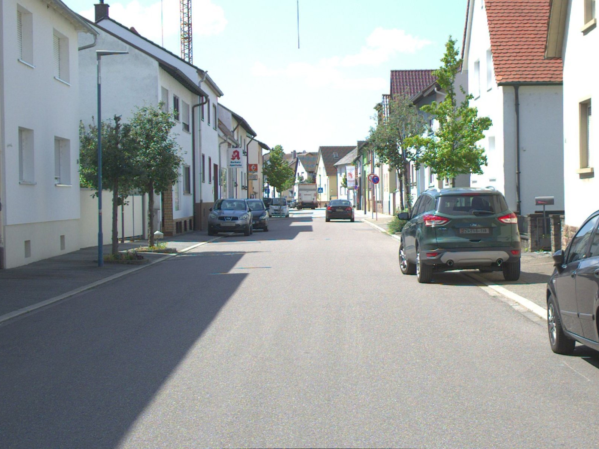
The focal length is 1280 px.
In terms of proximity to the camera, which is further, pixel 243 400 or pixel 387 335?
pixel 387 335

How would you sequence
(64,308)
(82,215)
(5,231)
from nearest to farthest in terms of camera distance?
(64,308)
(5,231)
(82,215)

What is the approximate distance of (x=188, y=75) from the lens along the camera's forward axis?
50.9 meters

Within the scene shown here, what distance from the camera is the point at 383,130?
54.2 meters

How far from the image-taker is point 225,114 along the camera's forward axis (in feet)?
236

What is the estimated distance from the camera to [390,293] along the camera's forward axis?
20.0 m

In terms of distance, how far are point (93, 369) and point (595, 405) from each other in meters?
4.60

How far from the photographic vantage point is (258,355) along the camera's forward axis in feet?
41.0

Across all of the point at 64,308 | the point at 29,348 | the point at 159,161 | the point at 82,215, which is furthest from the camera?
the point at 159,161

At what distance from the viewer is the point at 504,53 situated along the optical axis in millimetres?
37907

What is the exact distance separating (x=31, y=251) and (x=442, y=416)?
69.8ft

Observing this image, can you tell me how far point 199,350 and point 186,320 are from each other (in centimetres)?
327

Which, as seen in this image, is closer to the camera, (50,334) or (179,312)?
(50,334)

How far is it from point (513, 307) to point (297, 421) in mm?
9670

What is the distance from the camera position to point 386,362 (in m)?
12.0

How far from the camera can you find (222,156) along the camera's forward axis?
221 feet

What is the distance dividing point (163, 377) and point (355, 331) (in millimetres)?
3875

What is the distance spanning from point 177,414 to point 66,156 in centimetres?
2478

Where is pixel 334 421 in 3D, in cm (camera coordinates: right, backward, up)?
(24, -880, -134)

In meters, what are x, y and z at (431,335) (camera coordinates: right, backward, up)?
(1.47, -14.35, -1.24)

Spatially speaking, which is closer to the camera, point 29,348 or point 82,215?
point 29,348

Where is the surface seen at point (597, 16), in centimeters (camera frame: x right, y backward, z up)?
(592, -2540, 410)

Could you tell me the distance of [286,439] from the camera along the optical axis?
8.15 meters
